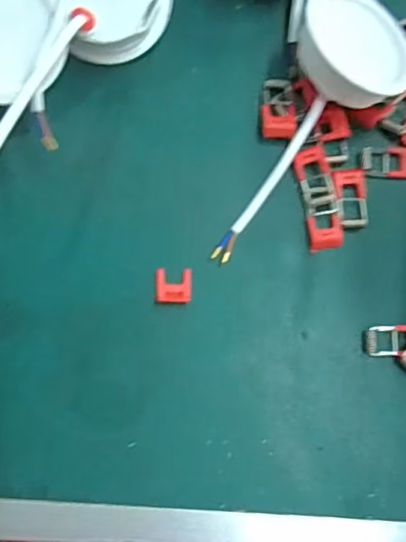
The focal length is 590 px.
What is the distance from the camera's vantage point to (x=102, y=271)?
33.3 cm

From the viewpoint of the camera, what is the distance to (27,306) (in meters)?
0.326

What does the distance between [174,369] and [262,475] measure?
76 millimetres

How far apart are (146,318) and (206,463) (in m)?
0.087

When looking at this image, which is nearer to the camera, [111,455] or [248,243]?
[111,455]

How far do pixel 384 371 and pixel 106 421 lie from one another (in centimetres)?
16.0

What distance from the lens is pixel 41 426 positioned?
0.308m

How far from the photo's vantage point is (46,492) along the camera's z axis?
0.300m

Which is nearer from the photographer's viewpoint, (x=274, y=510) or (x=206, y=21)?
(x=274, y=510)

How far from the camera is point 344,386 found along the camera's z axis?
12.91 inches

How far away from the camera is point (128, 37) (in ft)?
1.120

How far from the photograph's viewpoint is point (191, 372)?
32.6 cm

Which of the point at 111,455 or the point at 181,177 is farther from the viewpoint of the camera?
the point at 181,177

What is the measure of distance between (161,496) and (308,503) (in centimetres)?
8.1

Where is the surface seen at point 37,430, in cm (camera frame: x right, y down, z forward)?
(-8.7, 8.5, 30.8)

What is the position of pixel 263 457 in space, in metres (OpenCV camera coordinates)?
(0.034, 0.105, 0.317)

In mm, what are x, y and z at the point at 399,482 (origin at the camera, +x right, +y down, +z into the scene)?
(113, 121, 320)

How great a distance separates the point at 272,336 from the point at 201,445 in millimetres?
73

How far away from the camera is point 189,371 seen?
32.6 centimetres

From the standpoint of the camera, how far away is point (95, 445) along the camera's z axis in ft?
1.015

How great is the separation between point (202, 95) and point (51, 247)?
0.414ft
